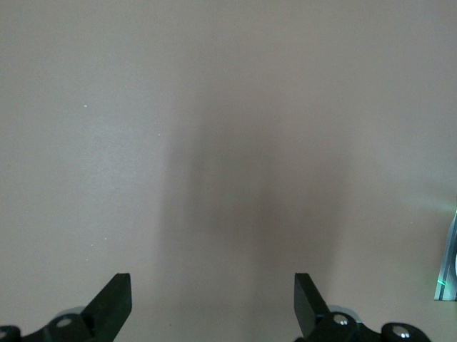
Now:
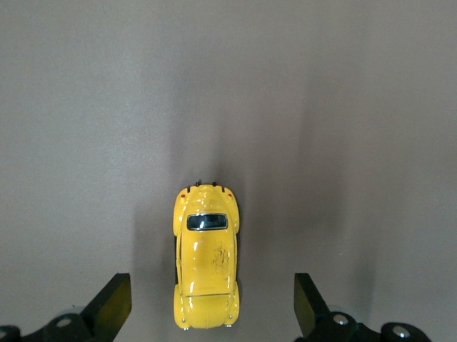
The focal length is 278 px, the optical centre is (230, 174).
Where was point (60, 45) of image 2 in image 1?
[179, 194]
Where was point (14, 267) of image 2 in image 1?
[145, 305]
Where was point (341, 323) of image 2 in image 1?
on the gripper
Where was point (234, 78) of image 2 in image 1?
[261, 209]
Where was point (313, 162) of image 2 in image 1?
[296, 249]
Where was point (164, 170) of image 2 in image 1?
[224, 255]
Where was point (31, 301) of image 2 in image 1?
[151, 323]
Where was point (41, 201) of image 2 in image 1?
[162, 271]
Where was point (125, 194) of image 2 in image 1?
[203, 267]
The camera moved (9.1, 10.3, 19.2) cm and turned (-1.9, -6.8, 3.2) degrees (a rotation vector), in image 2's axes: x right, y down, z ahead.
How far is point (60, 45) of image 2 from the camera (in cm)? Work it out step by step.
Match in image 1: (179, 194)
Lens distortion: small
Corrected for the turn = (179, 194) rotated by (1.9, 6.8, -3.2) degrees = (213, 186)
Disparity in x = 213 - 60 = 153 px
Pixels from centre = 213 - 230 = -17 px
Depth = (focal length * move right - pixels from centre * move ahead) / disparity = (278 * 9.1 - (-17) * 19.2) / 153 = (2529.8 - (-326.4)) / 153 = 2856.2 / 153 = 18.7 cm
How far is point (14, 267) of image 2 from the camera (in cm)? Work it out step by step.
Match in image 1: (145, 305)
Lens distortion: small
Corrected for the turn = (145, 305) rotated by (1.9, 6.8, -3.2) degrees = (188, 294)
Disparity in x = 188 - 14 = 174 px
Pixels from centre = 188 - 230 = -42 px
Depth = (focal length * move right - pixels from centre * move ahead) / disparity = (278 * 9.1 - (-42) * 19.2) / 174 = (2529.8 - (-806.4)) / 174 = 3336.2 / 174 = 19.2 cm
